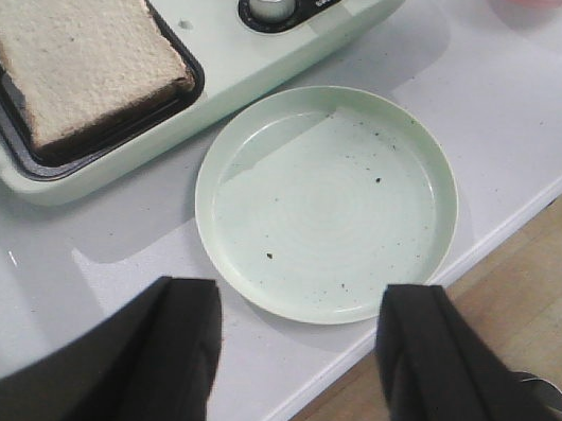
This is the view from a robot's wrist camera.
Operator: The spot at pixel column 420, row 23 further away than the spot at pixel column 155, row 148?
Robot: yes
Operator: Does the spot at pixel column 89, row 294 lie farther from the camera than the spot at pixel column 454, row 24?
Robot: no
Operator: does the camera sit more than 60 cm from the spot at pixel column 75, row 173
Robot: no
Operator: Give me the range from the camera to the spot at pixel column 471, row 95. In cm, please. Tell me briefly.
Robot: About 42.0 cm from the camera.
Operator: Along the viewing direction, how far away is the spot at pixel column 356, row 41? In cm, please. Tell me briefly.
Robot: Looks like 44.8 cm.
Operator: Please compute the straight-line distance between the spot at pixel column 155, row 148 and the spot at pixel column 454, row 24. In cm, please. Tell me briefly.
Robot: Estimated: 28.2 cm.
